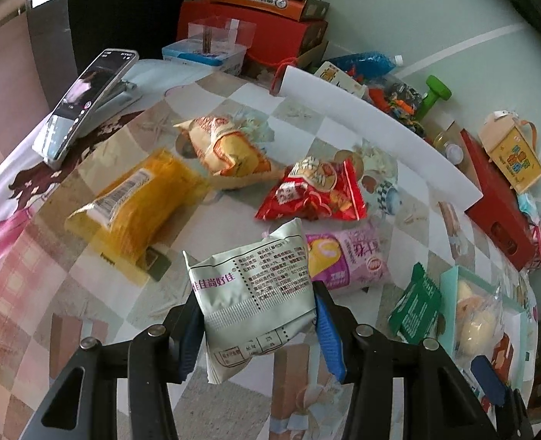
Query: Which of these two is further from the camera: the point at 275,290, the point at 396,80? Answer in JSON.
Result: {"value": "point at 396,80"}
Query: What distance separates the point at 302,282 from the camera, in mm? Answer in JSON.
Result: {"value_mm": 105}
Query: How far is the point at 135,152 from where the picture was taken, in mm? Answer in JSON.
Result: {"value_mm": 194}
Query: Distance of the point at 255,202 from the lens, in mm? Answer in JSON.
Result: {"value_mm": 209}
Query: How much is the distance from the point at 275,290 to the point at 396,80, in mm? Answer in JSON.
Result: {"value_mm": 608}
